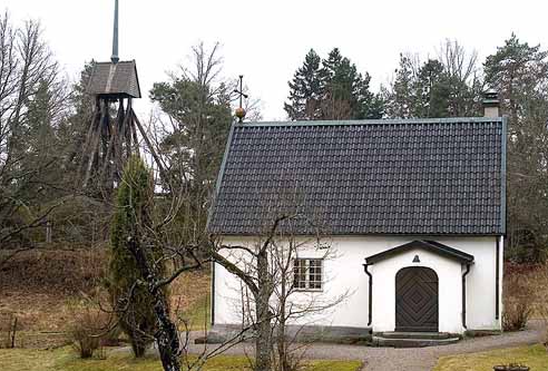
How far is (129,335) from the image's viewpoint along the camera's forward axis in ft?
64.6

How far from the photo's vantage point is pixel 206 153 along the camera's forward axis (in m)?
41.6

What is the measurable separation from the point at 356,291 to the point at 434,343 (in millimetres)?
2803

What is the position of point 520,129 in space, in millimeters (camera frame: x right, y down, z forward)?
(13345, -3012, 41667)

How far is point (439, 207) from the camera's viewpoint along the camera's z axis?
2196cm

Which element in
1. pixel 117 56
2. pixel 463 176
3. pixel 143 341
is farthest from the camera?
pixel 117 56

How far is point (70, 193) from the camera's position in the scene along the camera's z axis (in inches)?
1387

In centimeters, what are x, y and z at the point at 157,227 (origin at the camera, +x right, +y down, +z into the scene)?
(-174, 63, 1161)

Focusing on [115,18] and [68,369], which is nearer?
[68,369]

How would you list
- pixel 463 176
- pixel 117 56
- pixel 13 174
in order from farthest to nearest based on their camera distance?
pixel 117 56 > pixel 13 174 > pixel 463 176

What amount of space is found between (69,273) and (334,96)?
22.9 metres

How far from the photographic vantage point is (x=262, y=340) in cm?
1345

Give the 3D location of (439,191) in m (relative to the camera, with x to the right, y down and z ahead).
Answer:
(4.80, 0.16, 22.41)

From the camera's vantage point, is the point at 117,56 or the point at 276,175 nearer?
the point at 276,175

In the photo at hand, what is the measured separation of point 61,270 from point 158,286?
2543 cm

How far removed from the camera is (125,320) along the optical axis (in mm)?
19056

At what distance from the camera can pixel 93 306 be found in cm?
2647

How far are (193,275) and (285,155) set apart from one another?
46.8ft

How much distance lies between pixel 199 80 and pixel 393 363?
29430 mm

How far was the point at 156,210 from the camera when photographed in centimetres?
1621

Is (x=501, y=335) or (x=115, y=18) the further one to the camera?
(x=115, y=18)

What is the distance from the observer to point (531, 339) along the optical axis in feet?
64.7

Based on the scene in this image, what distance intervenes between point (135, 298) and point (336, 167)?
777 centimetres
